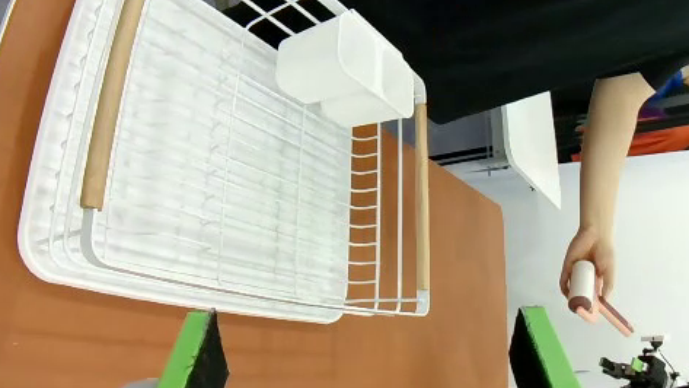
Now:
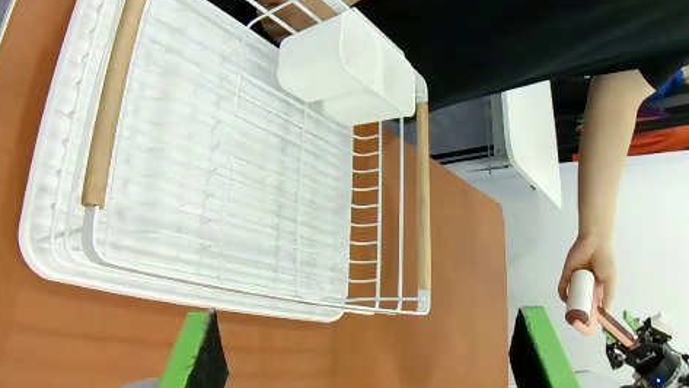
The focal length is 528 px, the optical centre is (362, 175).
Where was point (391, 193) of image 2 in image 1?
[389, 194]
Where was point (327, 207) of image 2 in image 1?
[326, 209]
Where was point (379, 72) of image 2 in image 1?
[378, 73]
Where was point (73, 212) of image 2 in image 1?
[72, 214]
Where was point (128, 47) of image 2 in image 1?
[127, 49]
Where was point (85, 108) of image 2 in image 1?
[83, 110]
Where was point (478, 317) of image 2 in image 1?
[477, 318]
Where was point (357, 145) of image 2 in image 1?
[356, 146]
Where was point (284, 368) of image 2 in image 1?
[283, 369]
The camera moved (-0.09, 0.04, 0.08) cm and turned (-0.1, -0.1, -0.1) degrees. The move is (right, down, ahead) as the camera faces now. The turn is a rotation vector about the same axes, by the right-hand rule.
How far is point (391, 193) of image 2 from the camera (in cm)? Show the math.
Match in image 1: (389, 194)
Lens distortion: small
Without the rotation = (389, 194) rotated by (0.1, 0.1, 0.1) degrees = (390, 193)
Disparity in x = 390 − 391 = -1 px, too small to triangulate
Estimated depth ≈ 82.3 cm
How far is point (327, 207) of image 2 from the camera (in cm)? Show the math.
Match in image 1: (326, 209)
Lens distortion: small
Without the rotation = (326, 209) rotated by (0.1, 0.1, 0.1) degrees = (327, 208)
Disparity in y = 208 − 207 = 1 px, too small to triangulate
Estimated depth ≈ 67.7 cm
